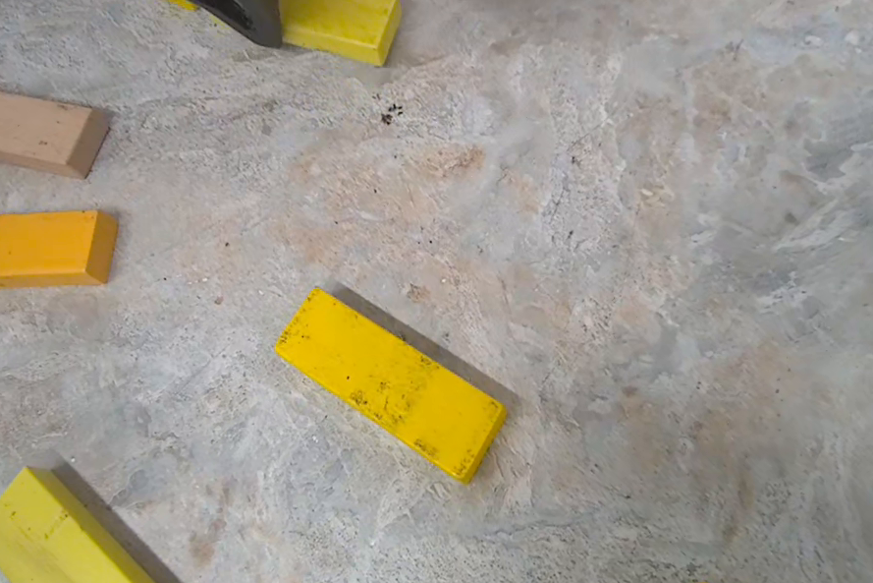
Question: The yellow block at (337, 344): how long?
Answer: 92 millimetres

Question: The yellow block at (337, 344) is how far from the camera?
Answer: 263 millimetres

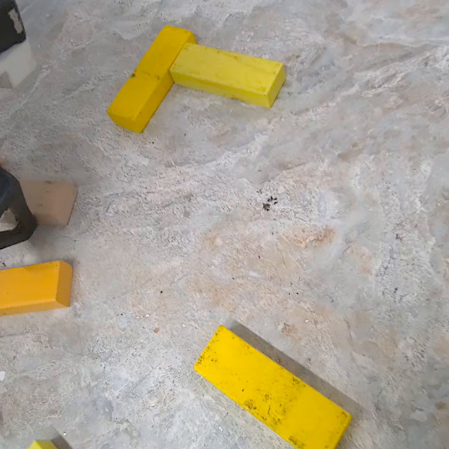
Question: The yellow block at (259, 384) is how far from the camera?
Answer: 238 millimetres

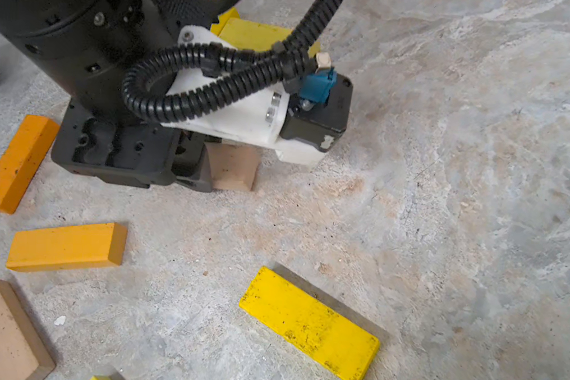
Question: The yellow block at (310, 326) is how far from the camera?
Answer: 238 millimetres

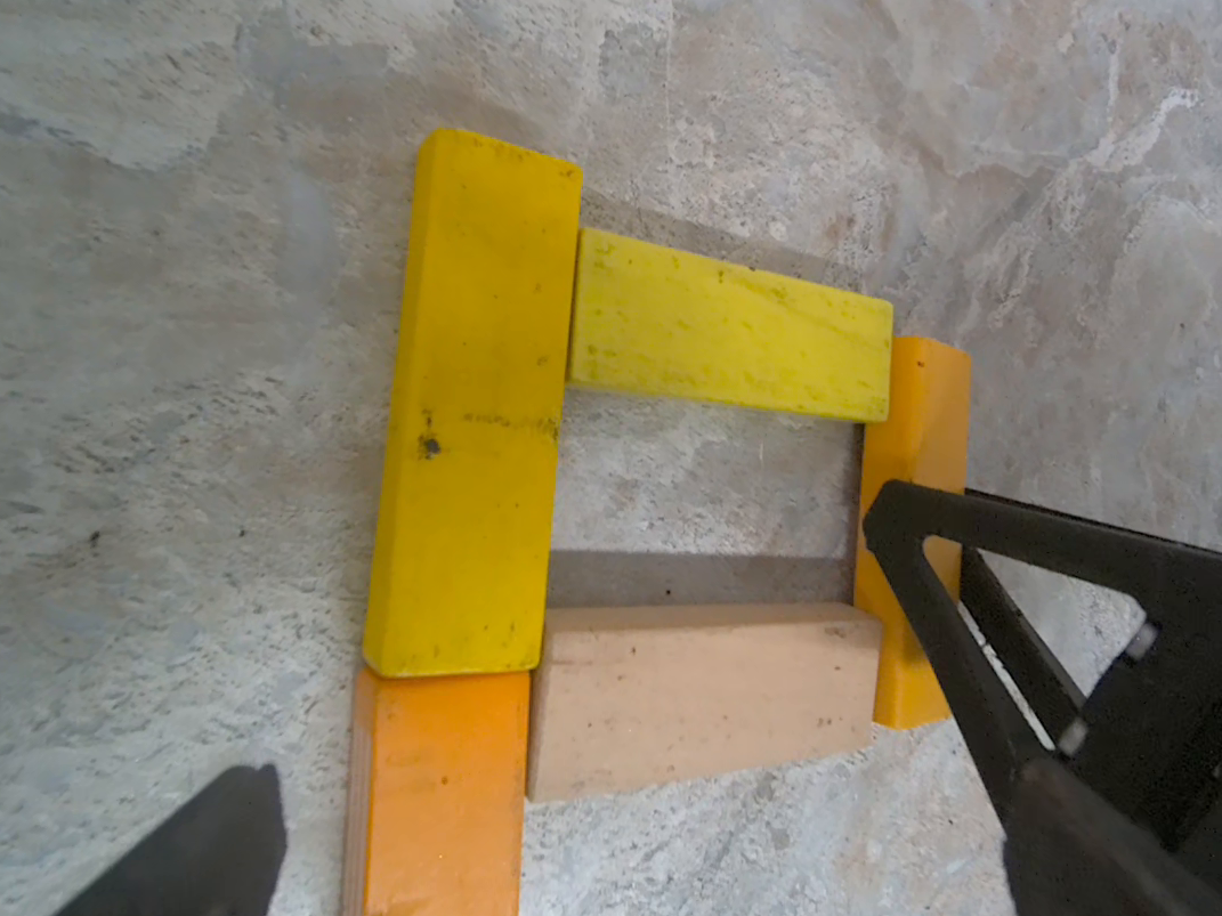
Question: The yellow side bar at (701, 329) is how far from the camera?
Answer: 159 millimetres

